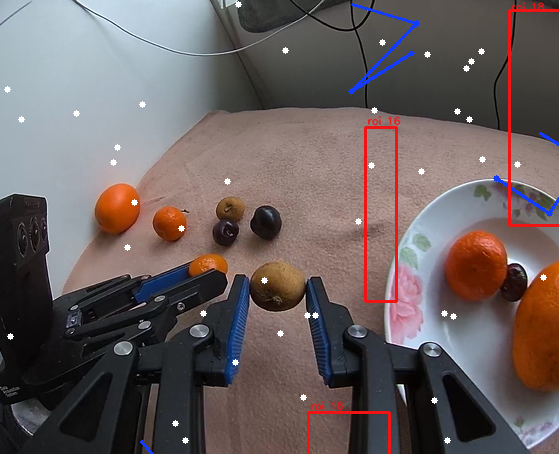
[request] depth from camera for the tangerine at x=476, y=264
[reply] 10.6 centimetres
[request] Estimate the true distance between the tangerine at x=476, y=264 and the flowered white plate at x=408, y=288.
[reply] 4.2 centimetres
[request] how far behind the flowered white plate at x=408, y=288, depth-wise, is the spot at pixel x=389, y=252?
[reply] 4.5 centimetres
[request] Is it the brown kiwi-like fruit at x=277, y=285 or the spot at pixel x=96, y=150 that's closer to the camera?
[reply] the brown kiwi-like fruit at x=277, y=285
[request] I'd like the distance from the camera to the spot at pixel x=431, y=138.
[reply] 21.7 centimetres
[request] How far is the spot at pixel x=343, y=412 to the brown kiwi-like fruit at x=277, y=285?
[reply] 8.9 centimetres
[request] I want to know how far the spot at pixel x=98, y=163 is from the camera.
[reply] 29.5 centimetres
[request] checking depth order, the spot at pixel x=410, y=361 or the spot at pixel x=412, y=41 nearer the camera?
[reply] the spot at pixel x=410, y=361
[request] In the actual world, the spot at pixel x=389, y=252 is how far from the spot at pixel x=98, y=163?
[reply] 38.5 centimetres
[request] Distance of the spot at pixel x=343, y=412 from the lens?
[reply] 11.4 centimetres
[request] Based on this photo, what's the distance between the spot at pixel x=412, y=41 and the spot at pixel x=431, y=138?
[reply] 19.0 centimetres
